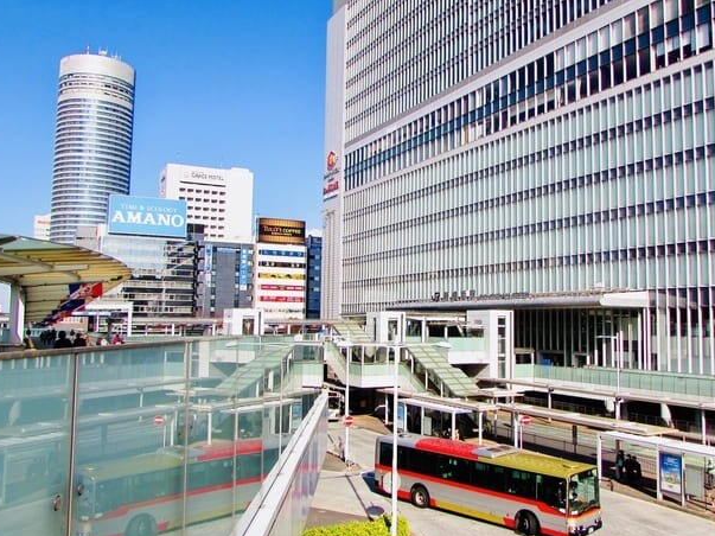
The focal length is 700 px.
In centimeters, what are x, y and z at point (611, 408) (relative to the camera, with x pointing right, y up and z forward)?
(1804, -999, 4904)

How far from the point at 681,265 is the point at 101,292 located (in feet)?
139

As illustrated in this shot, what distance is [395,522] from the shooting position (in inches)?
945

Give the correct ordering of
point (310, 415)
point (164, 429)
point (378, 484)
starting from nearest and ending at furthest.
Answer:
point (164, 429) → point (310, 415) → point (378, 484)

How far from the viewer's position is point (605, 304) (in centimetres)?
5541

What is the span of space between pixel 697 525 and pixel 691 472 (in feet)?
10.7

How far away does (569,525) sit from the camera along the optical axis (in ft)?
80.6

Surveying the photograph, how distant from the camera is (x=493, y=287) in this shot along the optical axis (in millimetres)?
76913

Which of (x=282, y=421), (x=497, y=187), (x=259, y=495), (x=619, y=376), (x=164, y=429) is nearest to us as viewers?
(x=164, y=429)

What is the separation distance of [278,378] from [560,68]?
6372 centimetres

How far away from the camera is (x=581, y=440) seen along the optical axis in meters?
43.9

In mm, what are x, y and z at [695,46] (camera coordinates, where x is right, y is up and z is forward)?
(26613, 17425, 53615)

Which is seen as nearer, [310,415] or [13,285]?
[310,415]

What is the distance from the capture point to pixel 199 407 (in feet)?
21.5

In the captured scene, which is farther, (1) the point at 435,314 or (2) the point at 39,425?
(1) the point at 435,314

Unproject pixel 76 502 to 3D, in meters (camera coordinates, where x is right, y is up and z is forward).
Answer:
(-1.49, -1.24, 3.85)

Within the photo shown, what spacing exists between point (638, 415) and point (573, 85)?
33.5 meters

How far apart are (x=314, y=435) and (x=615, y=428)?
55.5 feet

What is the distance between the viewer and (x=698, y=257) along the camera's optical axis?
52763mm

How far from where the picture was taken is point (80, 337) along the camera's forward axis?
90.5 feet

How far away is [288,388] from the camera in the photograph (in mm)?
15621

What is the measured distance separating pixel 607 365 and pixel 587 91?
25.5 m

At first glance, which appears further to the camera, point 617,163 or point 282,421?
point 617,163
